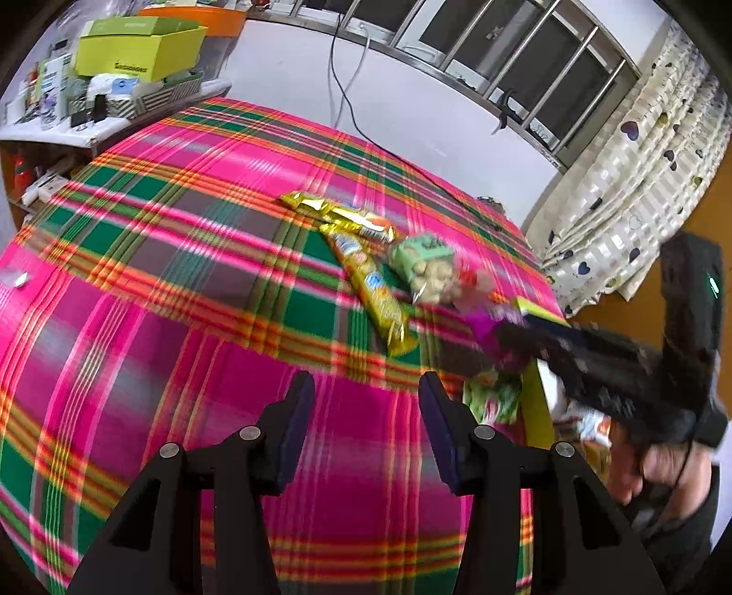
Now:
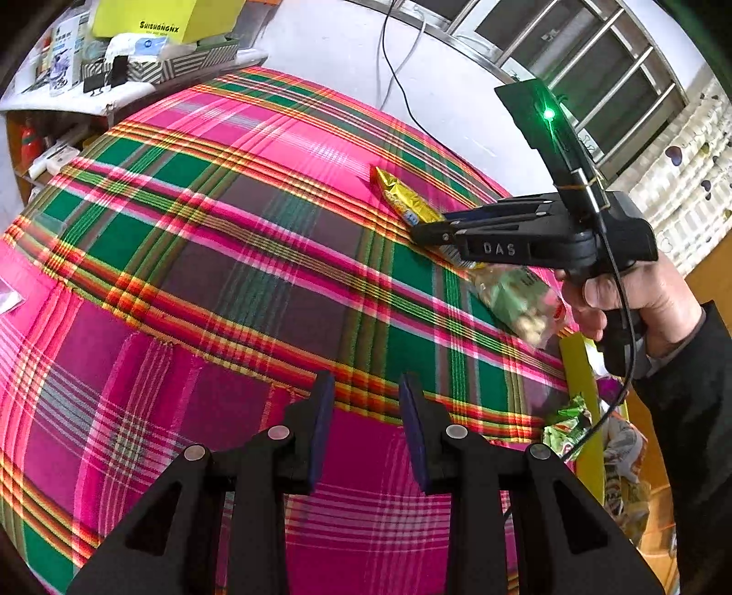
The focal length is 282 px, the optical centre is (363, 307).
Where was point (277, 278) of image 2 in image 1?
[207, 256]
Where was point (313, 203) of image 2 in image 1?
[243, 206]
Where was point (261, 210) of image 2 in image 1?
[202, 212]
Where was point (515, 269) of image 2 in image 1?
[420, 236]
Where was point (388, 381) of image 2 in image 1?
[286, 326]
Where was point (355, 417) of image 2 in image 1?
[253, 354]
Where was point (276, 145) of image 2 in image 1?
[221, 164]
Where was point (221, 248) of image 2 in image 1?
[170, 239]
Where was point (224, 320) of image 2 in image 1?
[166, 283]
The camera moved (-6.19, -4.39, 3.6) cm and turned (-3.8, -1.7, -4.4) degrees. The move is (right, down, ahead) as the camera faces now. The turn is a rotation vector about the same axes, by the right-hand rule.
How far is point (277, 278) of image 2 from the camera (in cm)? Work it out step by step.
Same point in image 1: (207, 256)
Lens distortion: too large to triangulate
Depth ≈ 15.3 cm
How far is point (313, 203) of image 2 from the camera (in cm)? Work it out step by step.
Same point in image 1: (243, 206)
Lens distortion: too large to triangulate
Depth ≈ 19.9 cm
